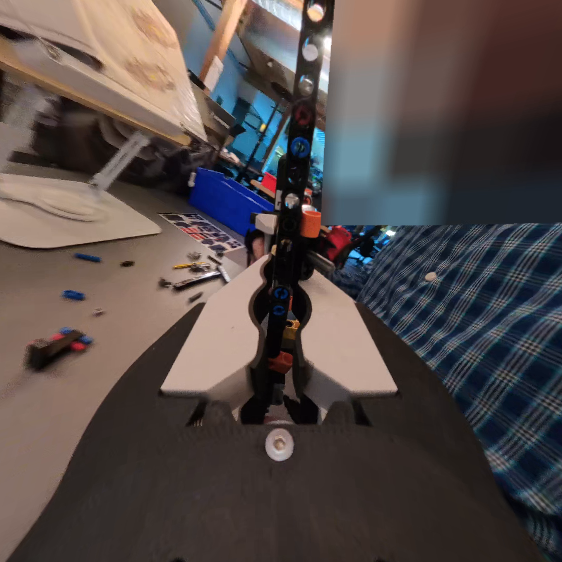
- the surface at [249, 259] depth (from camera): 35.0 cm
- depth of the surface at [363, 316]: 8.7 cm
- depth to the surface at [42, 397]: 15.3 cm
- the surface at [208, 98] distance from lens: 57.3 cm
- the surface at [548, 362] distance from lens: 12.8 cm
